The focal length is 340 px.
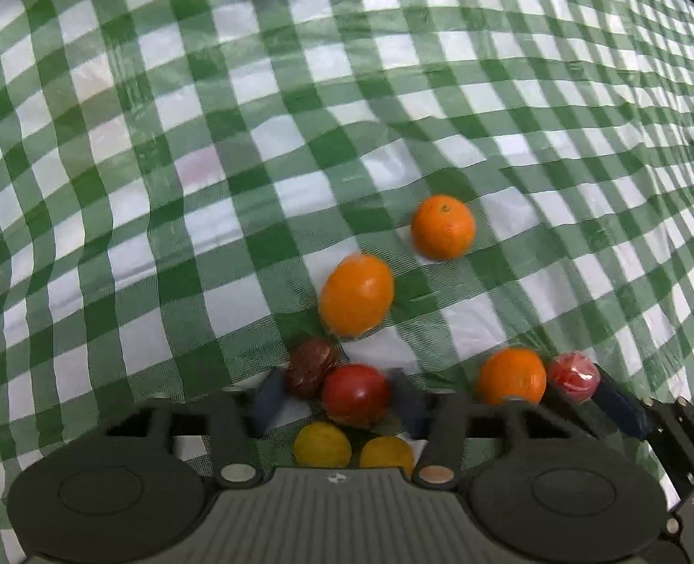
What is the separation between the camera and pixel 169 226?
0.641ft

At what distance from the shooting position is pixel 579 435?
0.064m

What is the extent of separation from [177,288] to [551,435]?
0.623 ft

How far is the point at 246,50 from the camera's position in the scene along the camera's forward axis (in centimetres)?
20.6

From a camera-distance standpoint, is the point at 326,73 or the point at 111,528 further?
the point at 326,73

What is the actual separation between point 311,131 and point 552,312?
198mm

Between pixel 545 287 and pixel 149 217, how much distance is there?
0.260 metres

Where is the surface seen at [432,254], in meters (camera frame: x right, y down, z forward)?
(0.048, -0.016, 0.185)

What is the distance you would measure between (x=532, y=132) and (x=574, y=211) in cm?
7.9

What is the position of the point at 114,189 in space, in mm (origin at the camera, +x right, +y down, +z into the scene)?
(-173, -71, 201)

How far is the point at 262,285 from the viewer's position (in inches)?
7.07

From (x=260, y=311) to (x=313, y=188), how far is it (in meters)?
0.085

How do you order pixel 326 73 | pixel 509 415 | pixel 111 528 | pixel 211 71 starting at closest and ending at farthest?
pixel 111 528 → pixel 509 415 → pixel 211 71 → pixel 326 73

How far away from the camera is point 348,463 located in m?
0.140

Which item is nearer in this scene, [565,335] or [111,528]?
[111,528]

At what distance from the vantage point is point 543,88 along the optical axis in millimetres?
243

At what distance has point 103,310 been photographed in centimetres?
16.9

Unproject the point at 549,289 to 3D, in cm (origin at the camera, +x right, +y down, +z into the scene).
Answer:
(12.3, 0.4, 17.8)

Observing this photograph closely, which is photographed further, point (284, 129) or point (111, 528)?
point (284, 129)

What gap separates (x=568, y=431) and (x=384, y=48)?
0.285 m

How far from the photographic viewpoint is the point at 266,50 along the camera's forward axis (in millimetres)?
211

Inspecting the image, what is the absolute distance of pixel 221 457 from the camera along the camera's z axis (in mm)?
62

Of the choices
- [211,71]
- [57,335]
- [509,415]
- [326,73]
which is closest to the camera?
[509,415]
